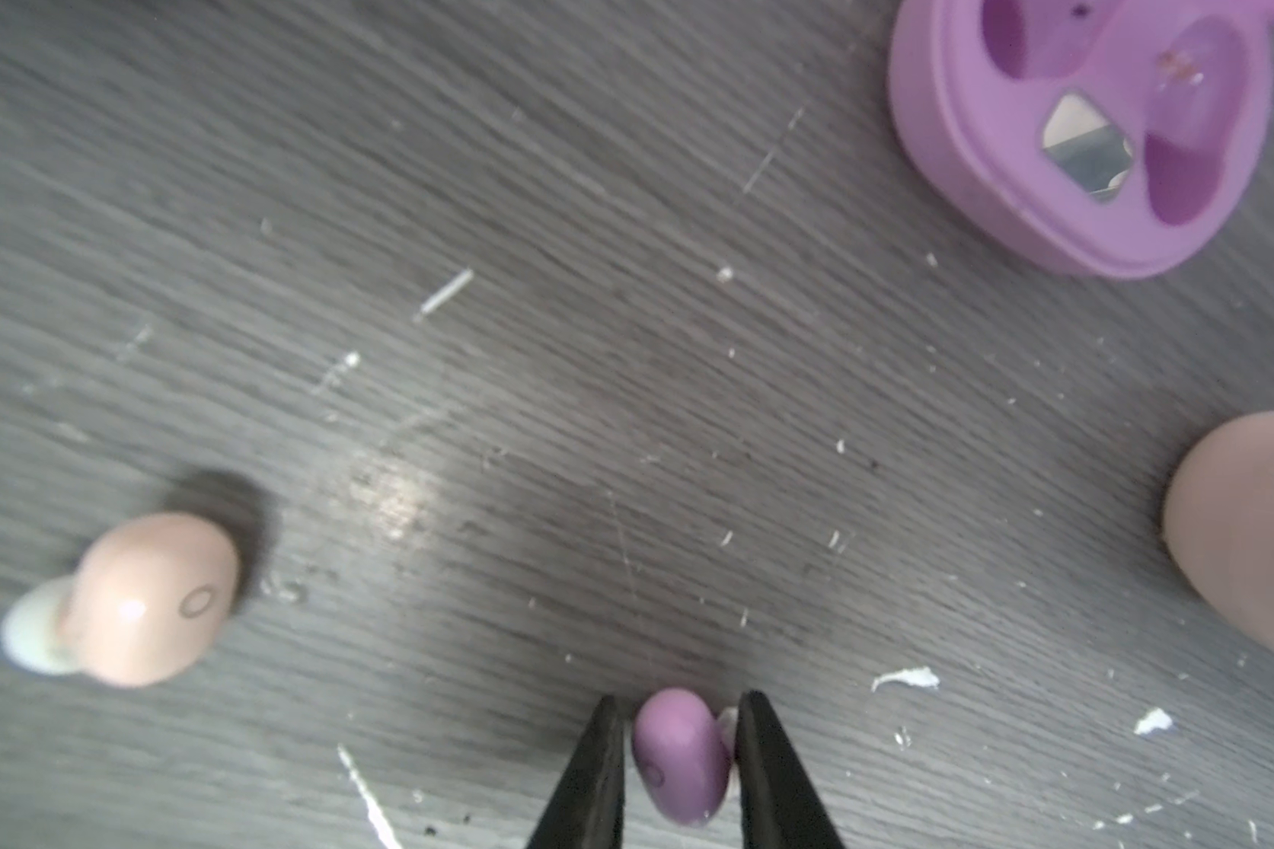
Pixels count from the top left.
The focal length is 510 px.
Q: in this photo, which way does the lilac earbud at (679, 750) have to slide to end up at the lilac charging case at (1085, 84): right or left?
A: Right
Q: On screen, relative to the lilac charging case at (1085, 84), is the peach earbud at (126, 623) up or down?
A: Down
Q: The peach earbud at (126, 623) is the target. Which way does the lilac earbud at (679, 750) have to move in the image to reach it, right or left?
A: Left
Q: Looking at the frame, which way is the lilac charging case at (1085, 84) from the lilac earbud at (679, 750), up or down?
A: Up
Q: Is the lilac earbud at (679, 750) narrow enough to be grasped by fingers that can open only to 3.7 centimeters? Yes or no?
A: Yes
